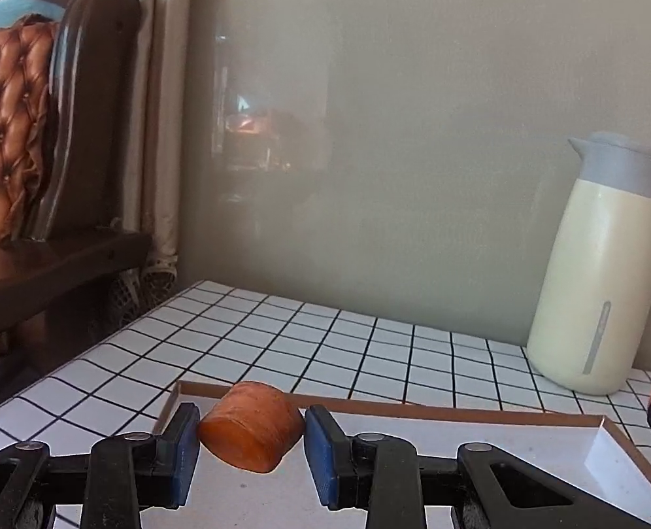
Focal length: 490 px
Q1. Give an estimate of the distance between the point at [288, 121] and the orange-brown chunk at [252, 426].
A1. My estimate is 21.9 inches.

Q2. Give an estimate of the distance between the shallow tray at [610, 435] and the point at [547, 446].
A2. My estimate is 2.2 inches.

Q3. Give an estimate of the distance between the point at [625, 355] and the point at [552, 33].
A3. My estimate is 15.6 inches.

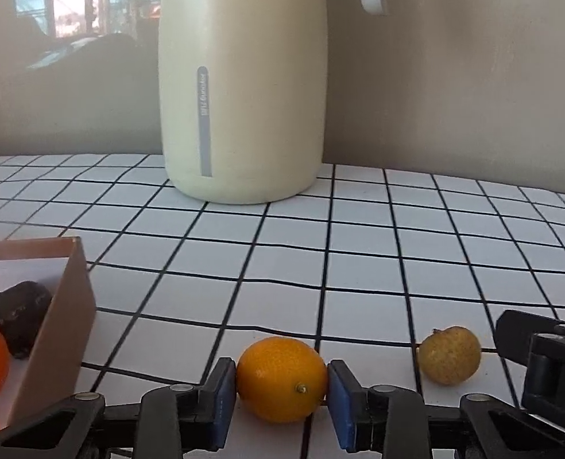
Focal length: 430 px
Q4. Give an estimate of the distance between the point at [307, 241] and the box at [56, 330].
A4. My estimate is 6.8 inches.

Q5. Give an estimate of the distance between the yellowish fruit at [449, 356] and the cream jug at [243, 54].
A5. My estimate is 8.8 inches.

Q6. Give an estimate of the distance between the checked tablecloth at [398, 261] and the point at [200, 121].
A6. My estimate is 6.5 inches.

